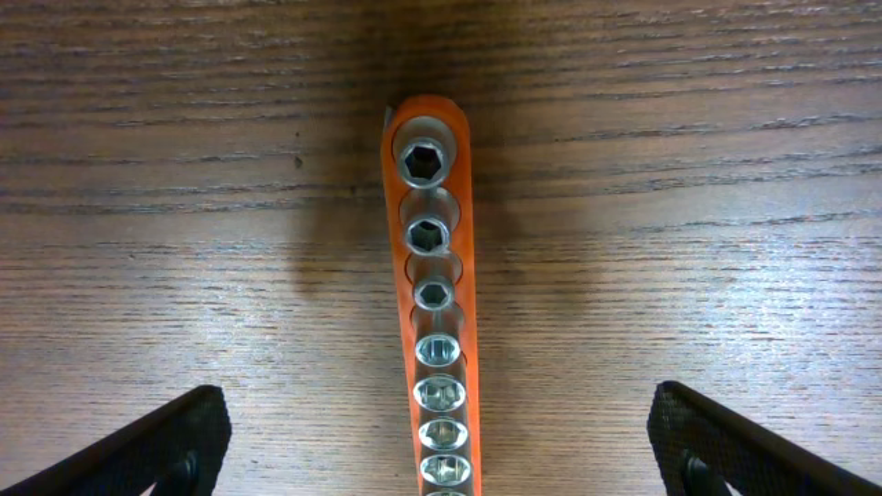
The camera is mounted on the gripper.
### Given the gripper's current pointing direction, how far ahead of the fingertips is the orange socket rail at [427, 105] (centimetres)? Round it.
1 centimetre

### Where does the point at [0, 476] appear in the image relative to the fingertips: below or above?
below

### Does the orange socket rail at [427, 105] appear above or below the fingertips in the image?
above

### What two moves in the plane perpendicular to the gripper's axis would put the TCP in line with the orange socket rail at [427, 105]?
0.1 inches to the left, 2.4 inches up

